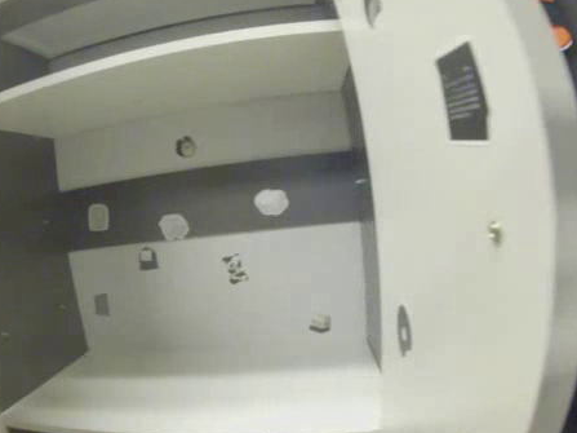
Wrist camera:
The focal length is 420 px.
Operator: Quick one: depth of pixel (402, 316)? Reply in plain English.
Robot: I'd estimate 11.1 in.
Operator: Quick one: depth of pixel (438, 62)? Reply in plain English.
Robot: I'd estimate 6.3 in.
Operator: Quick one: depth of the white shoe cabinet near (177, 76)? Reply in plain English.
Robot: I'd estimate 19.0 in.
